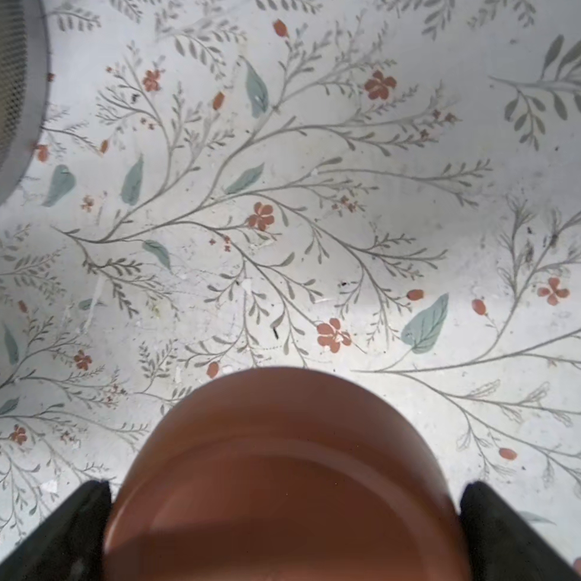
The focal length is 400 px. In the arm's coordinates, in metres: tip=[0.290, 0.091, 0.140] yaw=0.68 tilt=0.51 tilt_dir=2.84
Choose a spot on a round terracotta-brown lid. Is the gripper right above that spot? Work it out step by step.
Round terracotta-brown lid: pixel (287, 521)
Going straight down, the gripper lands at: (291, 506)
Error right in the picture: about 0.004 m
Error up in the picture: about 0.006 m, ignoring height (the point only appears below the landing spot because of the viewpoint)
Picture right, in the arm's axes = (cos(yaw), sin(yaw)) = (cos(0.68), sin(0.68)) = (0.778, 0.629)
Picture up, in the arm's axes = (-sin(yaw), cos(yaw)) = (-0.629, 0.778)
Move = error right * picture right + error up * picture up = 0.004 * (0.778, 0.629) + 0.006 * (-0.629, 0.778) = (-0.001, 0.007) m
New position = tip + move = (0.290, 0.091) + (-0.001, 0.007) = (0.289, 0.098) m
Distance to move = sqrt((-0.001)^2 + 0.007^2) = 0.007 m
Lined up (within 0.02 m)? 0.007 < 0.02, so yes
